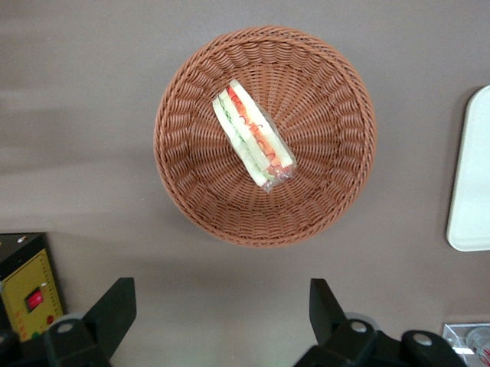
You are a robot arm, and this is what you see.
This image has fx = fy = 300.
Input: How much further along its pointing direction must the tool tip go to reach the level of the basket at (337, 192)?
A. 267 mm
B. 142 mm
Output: A
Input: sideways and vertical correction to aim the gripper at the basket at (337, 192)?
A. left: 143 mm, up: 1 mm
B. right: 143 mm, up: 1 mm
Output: B
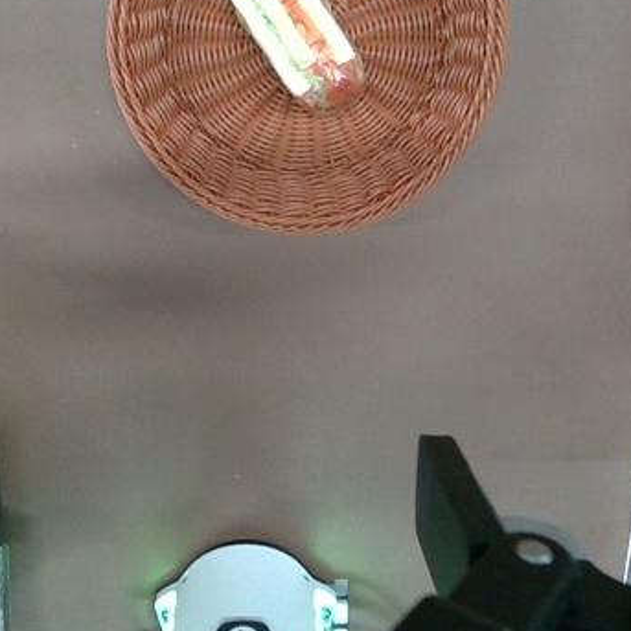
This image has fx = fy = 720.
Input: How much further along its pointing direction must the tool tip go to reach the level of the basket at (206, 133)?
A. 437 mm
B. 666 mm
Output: A
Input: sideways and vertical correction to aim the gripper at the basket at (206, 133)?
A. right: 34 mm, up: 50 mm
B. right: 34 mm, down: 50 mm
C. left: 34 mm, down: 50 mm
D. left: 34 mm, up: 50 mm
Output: D
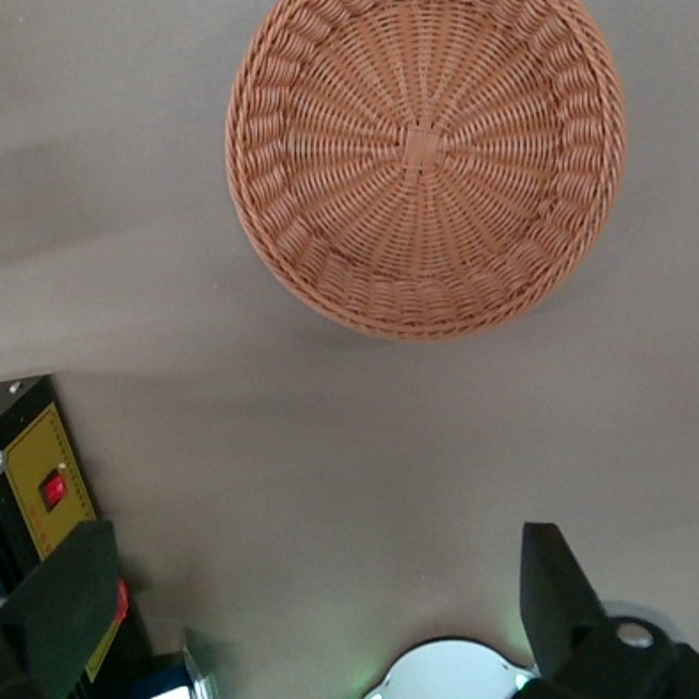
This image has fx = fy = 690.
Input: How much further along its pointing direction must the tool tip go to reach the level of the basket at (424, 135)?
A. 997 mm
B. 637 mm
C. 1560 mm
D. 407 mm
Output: D
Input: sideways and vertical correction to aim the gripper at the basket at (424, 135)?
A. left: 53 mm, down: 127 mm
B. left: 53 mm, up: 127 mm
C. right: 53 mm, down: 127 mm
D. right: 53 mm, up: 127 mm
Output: D
